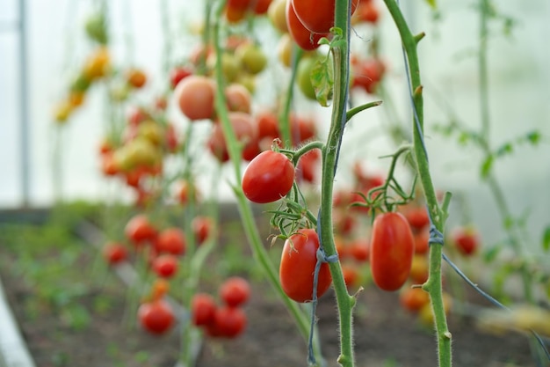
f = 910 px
required jaw opening for the tomato cluster at (224, 311) ... 9.0 centimeters.
required jaw opening for the leaf at (322, 80) ... 1.6 centimeters.
the elongated plum tomato at (391, 251) breadth ... 3.7 centimeters.
the elongated plum tomato at (391, 251) overall length ... 6.7 centimeters.
the unripe green tomato at (306, 77) depth value ... 110.8 centimeters.
